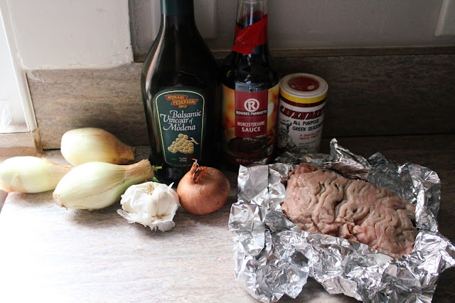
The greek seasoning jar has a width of 63 millimetres.
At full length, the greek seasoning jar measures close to 108 millimetres.
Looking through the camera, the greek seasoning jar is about 935 millimetres away.
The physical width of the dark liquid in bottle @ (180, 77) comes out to 98 millimetres.
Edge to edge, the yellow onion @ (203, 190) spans 67 millimetres.
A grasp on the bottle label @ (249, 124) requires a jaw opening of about 72 millimetres.
